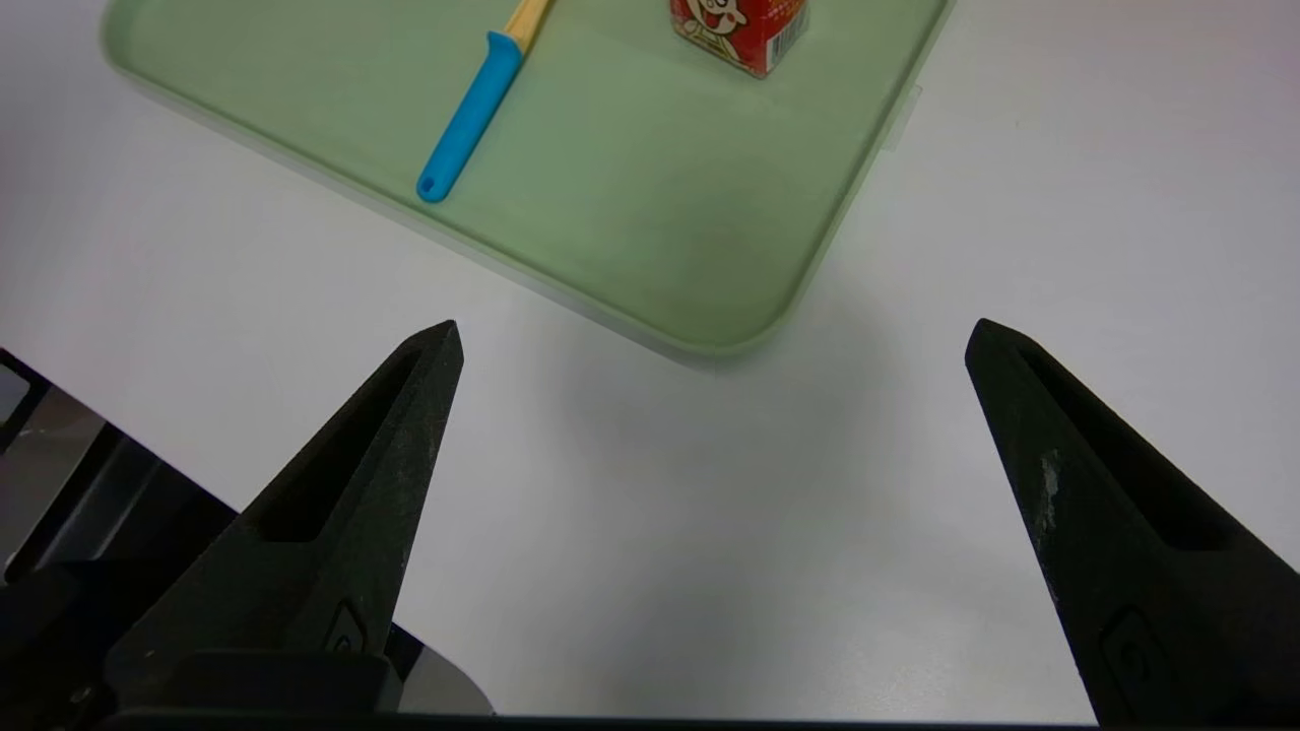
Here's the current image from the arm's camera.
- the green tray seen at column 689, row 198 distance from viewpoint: 265 mm.
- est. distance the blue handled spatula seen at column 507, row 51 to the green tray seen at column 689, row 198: 104 mm.
